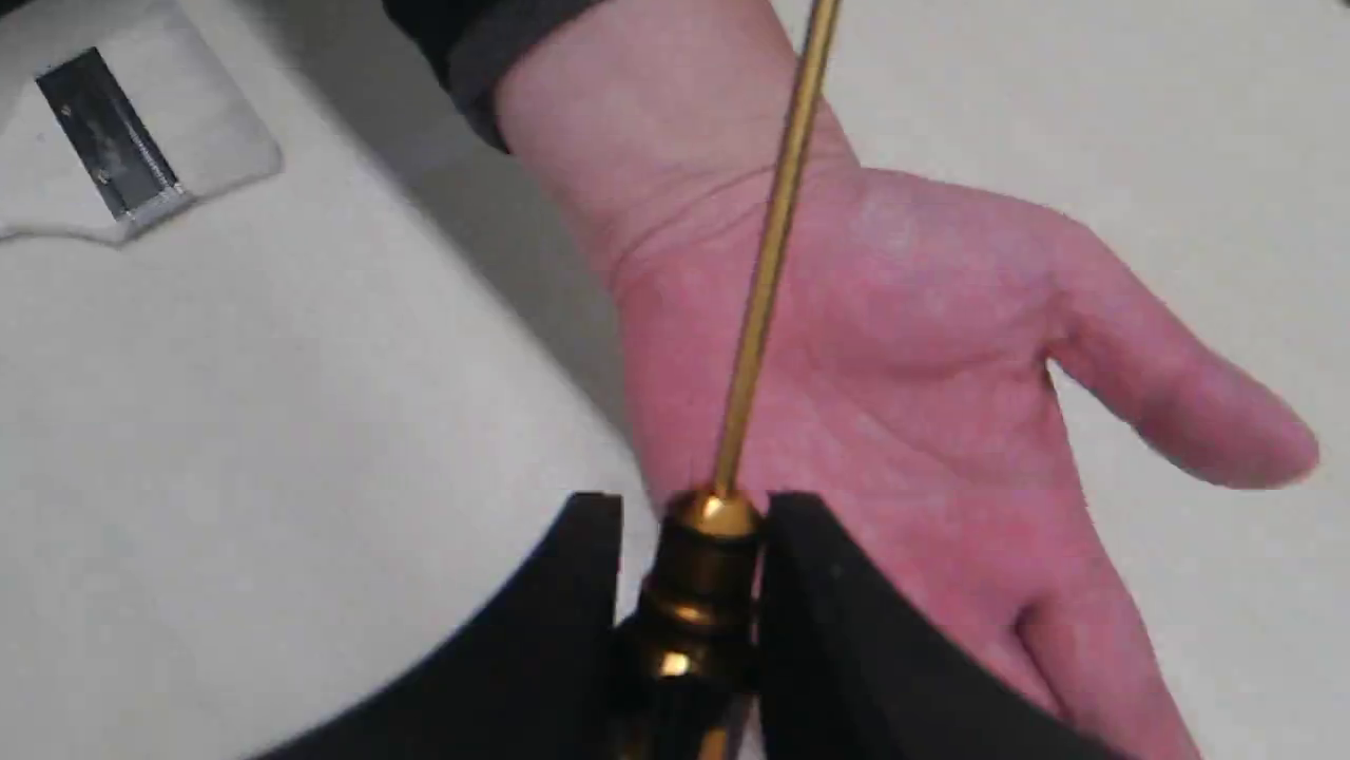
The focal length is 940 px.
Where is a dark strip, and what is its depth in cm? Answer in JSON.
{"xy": [107, 131], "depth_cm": 38.9}
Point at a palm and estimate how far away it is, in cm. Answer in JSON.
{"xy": [897, 348], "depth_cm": 17.3}
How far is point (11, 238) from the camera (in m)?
0.38
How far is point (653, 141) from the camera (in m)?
0.19
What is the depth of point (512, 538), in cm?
32.2
